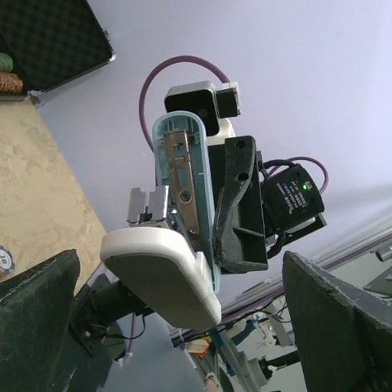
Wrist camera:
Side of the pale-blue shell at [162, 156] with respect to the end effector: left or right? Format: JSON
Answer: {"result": "left"}
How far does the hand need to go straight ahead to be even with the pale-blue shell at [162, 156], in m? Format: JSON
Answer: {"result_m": 0.060}
